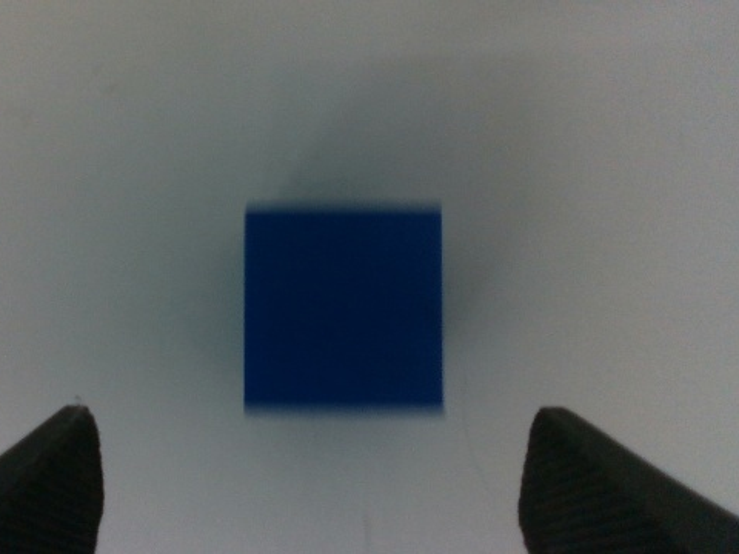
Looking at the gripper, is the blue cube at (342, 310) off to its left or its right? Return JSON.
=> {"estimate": "right"}
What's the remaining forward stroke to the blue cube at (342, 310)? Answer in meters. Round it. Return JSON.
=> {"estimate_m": 0.06}
